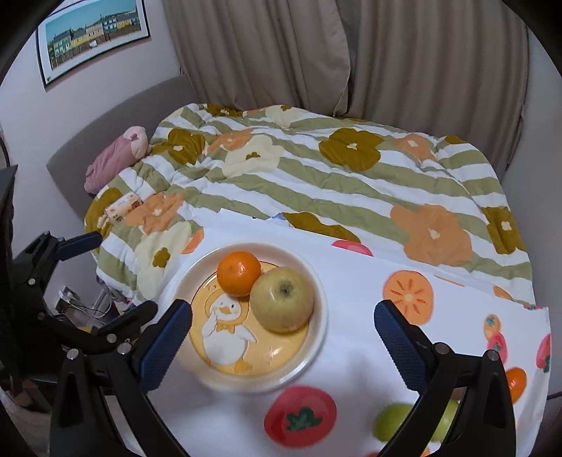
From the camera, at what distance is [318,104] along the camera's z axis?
974 mm

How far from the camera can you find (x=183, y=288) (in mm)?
270

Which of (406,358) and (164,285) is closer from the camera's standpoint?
(406,358)

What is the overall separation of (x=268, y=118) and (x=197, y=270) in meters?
1.09

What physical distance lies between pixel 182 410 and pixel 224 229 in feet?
0.97

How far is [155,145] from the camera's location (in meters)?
0.88

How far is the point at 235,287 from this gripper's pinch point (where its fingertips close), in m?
0.14

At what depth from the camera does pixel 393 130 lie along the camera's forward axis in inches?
35.82

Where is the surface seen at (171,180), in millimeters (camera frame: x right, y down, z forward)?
(-467, -253, 809)

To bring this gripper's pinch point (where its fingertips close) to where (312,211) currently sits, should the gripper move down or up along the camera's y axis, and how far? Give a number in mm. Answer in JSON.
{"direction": "up", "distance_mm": 122}

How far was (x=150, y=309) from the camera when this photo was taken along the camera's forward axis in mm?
127

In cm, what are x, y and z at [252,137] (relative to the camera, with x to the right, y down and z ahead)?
(-12.5, -45.5, 87.8)

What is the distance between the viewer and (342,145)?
0.79 meters

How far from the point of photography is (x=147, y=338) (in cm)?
6.9

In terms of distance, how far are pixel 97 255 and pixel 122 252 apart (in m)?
0.19

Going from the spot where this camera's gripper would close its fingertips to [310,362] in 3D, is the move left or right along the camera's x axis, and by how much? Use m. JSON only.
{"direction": "right", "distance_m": 0.033}

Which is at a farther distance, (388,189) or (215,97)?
(215,97)

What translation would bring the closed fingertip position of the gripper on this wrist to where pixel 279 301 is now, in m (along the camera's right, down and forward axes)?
(-0.003, 0.025, 0.080)

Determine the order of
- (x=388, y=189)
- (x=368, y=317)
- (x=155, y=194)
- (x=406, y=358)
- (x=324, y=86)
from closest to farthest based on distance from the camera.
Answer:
(x=406, y=358) → (x=368, y=317) → (x=388, y=189) → (x=155, y=194) → (x=324, y=86)

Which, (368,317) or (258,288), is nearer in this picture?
(258,288)

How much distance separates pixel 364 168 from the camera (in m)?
0.70

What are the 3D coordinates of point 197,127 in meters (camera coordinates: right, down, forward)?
(-0.453, -0.614, 0.999)

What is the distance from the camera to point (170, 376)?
215mm

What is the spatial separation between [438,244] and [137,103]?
5.013 ft

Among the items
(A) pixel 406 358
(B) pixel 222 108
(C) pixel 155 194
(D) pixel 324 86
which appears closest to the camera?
(A) pixel 406 358

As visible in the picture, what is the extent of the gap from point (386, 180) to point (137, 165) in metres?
1.02

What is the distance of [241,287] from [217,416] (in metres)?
0.17
